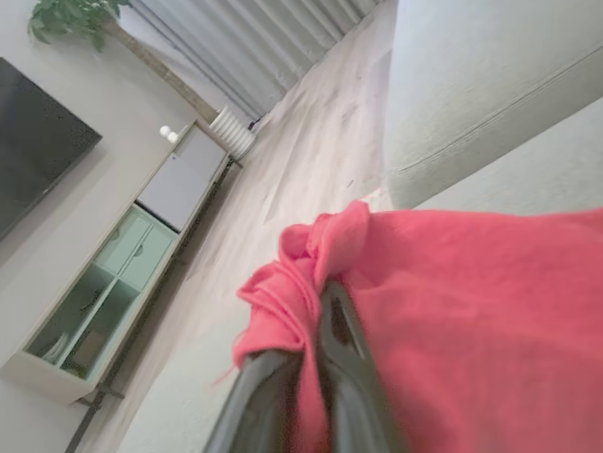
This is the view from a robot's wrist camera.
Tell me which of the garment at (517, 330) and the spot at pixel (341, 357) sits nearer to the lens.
the spot at pixel (341, 357)
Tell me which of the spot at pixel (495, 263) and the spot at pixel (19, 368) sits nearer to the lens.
the spot at pixel (495, 263)
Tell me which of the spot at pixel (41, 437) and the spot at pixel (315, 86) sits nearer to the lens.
the spot at pixel (41, 437)
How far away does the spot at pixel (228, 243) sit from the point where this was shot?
2.16 meters
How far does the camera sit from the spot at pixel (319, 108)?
2.46 meters
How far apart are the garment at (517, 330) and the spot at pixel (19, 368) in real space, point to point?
2.16 meters
